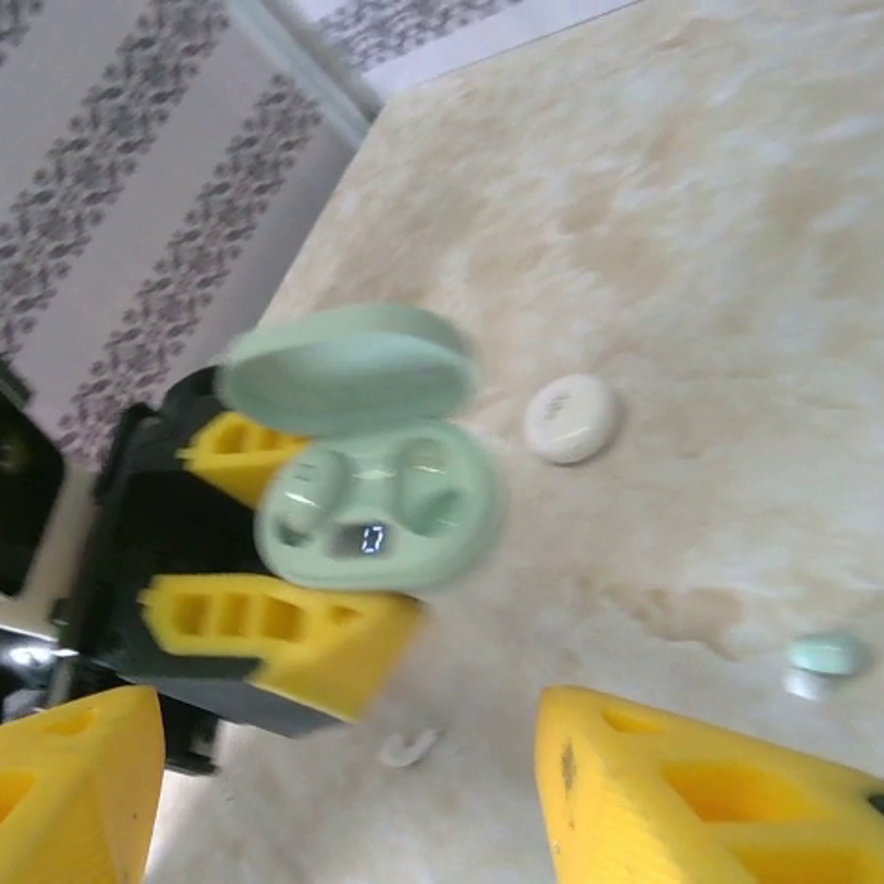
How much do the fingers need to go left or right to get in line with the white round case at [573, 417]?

Right 11.6 cm.

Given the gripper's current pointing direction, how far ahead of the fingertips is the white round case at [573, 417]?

26.8 cm.

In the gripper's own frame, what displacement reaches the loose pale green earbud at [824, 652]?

Right 17.0 cm, down 10.3 cm, forward 12.8 cm.

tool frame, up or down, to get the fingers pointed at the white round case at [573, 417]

Down.

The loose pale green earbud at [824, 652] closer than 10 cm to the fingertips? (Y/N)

N.

